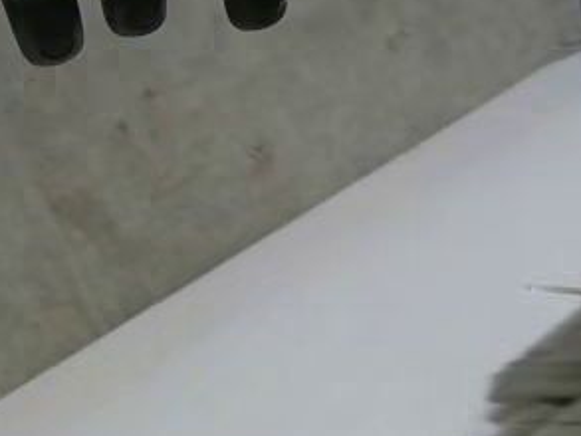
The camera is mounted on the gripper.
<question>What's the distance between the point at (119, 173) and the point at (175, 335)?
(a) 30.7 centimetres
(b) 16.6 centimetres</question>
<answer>b</answer>
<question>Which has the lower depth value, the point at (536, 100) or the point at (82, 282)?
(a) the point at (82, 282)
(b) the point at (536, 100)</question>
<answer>a</answer>
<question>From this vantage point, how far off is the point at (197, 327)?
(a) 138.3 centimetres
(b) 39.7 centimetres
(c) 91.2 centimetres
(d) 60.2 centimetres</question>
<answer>d</answer>
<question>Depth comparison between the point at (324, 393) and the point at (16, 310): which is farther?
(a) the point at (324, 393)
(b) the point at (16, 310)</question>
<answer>b</answer>
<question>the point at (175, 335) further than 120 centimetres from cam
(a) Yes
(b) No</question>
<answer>b</answer>
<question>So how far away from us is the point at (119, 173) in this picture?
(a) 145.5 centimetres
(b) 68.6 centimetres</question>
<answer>b</answer>
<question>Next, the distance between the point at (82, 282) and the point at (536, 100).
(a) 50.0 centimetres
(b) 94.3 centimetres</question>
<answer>a</answer>
